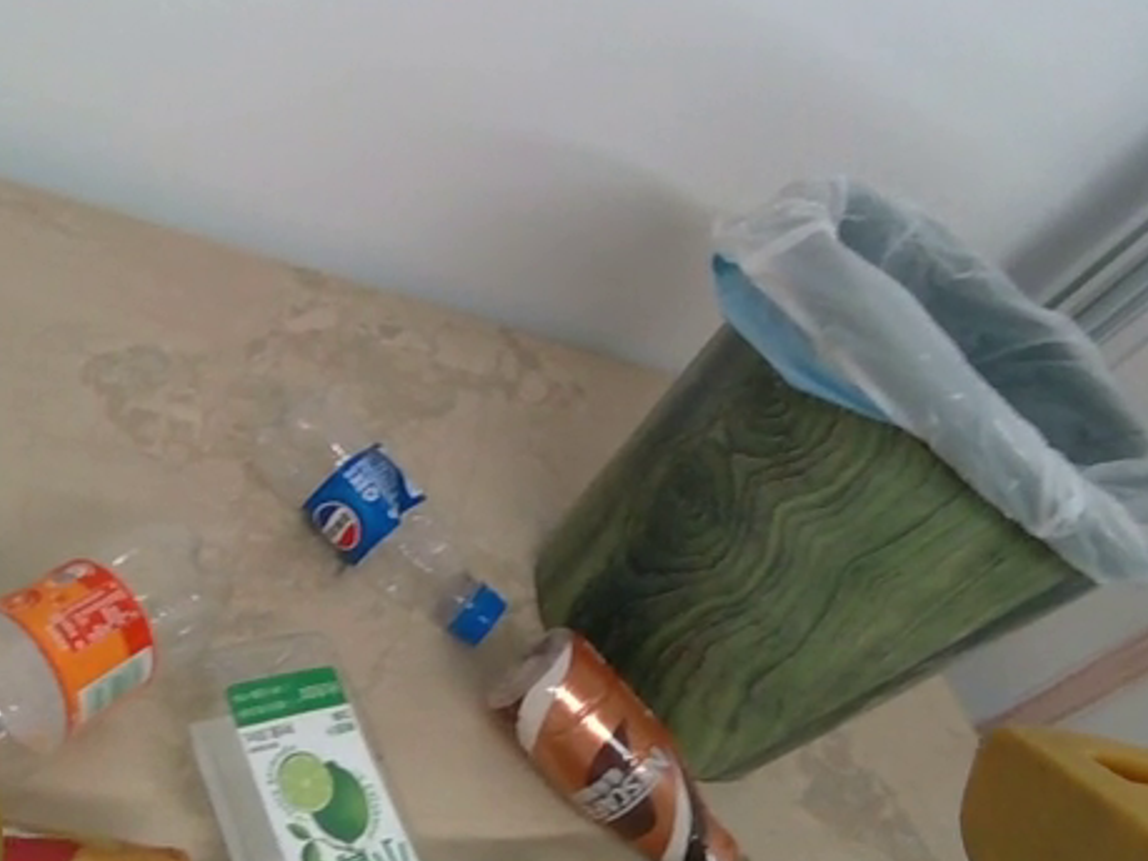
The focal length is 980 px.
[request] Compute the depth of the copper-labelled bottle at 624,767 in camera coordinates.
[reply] That's 45.1 centimeters.
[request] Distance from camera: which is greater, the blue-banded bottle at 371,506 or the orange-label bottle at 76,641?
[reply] That would be the blue-banded bottle.
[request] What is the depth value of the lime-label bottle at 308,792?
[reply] About 36.9 centimeters.
